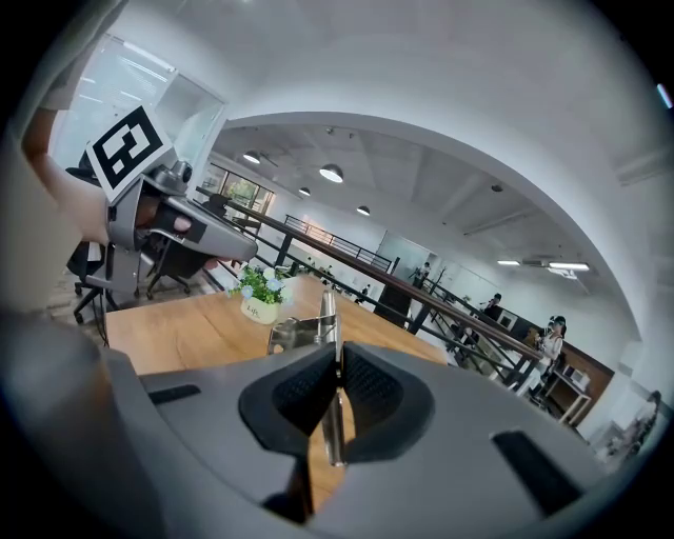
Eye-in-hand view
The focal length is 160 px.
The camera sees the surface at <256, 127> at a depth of 3453 millimetres.
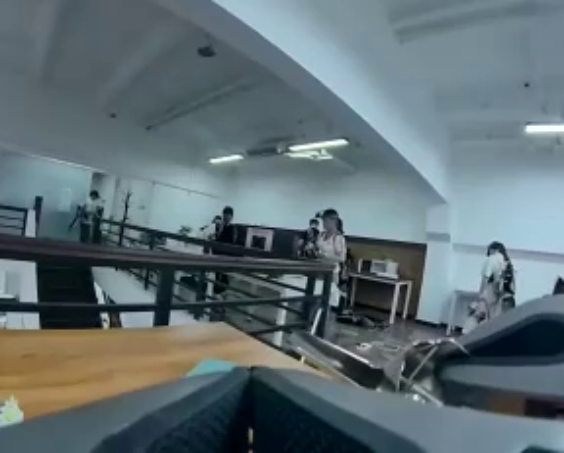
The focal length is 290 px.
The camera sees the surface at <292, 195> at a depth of 5677 millimetres.
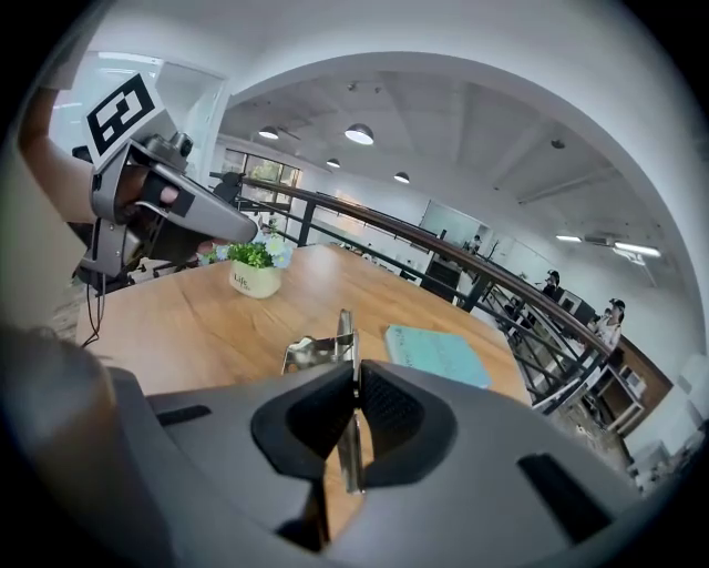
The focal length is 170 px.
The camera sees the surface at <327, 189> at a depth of 6190 millimetres.
